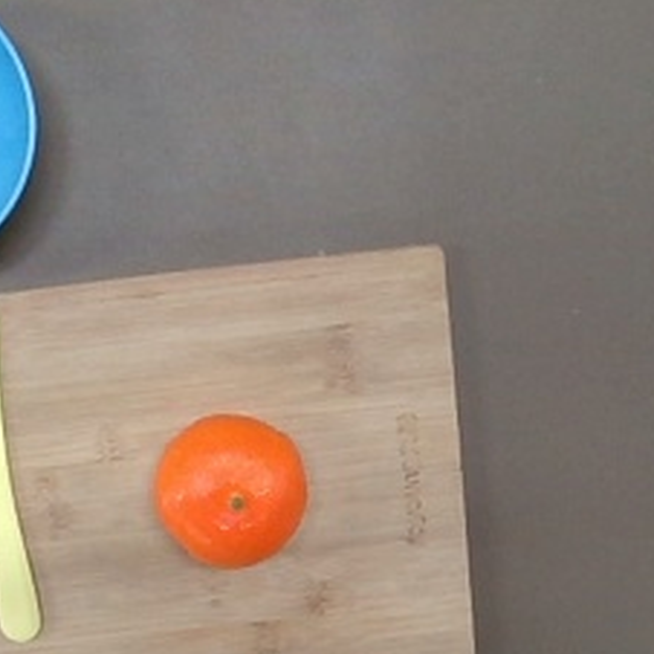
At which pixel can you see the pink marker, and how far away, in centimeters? not found
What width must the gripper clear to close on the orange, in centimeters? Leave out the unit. 7.3
